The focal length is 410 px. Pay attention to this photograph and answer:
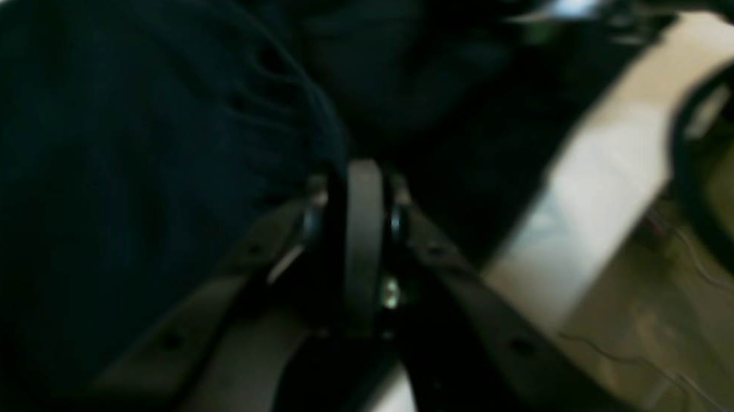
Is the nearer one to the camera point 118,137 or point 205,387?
point 205,387

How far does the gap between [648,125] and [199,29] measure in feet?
0.923

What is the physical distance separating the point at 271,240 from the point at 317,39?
0.174m

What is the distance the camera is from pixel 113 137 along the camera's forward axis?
0.610ft

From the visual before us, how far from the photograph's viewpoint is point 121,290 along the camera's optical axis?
0.168m

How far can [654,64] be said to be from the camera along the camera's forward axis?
0.960ft

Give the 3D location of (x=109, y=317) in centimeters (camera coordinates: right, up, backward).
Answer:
(-10.8, -4.7, -16.4)

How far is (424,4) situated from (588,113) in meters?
0.124

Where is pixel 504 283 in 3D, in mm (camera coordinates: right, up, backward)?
(73, -41, -220)

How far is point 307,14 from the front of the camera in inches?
9.30

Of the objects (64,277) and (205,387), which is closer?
(205,387)

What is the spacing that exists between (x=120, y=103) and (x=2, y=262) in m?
0.086

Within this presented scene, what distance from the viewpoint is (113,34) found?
20.1 cm

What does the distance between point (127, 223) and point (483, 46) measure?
21.2 centimetres

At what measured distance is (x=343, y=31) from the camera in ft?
0.768

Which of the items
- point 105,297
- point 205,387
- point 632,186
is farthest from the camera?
point 632,186

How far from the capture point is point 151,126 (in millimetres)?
190

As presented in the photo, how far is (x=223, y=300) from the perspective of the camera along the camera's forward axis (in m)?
0.071

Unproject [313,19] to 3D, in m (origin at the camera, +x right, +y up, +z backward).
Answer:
(-0.031, 0.108, -0.236)

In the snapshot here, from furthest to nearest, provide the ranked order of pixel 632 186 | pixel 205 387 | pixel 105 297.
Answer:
pixel 632 186 > pixel 105 297 > pixel 205 387

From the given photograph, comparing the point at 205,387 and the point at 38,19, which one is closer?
the point at 205,387

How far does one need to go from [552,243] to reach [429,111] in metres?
0.101

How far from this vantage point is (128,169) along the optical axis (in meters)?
0.183
